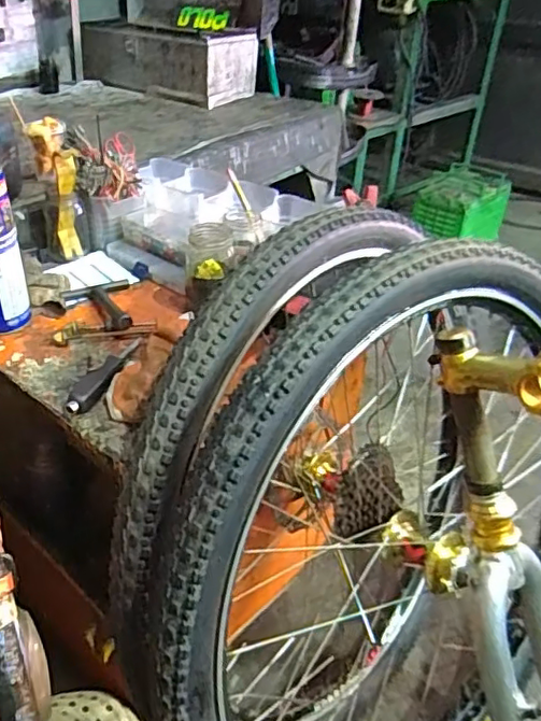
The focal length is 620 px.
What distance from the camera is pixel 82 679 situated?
32.14 inches

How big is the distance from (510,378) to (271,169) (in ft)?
2.756

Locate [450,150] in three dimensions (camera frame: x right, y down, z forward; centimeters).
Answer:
(68.7, -86.4, 256.2)

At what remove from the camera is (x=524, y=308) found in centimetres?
69.4

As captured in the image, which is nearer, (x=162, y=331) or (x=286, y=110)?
(x=162, y=331)

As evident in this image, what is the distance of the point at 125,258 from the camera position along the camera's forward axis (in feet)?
2.850

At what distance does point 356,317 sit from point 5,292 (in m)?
0.414

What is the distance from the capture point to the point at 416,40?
1910 millimetres

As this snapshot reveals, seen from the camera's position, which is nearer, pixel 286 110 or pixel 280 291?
pixel 280 291

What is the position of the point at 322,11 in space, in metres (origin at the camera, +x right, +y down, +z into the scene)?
(0.132, -0.986, 1.684)

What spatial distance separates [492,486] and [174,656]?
0.351 m

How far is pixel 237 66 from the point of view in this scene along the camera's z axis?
56.37 inches

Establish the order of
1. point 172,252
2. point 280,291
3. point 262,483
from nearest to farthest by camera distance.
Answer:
point 262,483 → point 280,291 → point 172,252

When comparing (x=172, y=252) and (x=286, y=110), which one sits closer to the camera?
(x=172, y=252)

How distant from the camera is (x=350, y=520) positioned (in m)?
0.736

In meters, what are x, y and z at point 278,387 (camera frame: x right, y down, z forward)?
(0.000, 0.017, 0.494)

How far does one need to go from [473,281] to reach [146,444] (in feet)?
1.148

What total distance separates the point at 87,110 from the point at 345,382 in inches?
36.59

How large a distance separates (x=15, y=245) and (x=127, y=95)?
980 mm

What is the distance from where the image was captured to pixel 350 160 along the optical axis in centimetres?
174.8

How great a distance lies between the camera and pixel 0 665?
325 millimetres

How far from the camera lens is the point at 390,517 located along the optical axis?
0.726 metres

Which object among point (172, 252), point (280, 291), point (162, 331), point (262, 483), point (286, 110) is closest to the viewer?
point (262, 483)
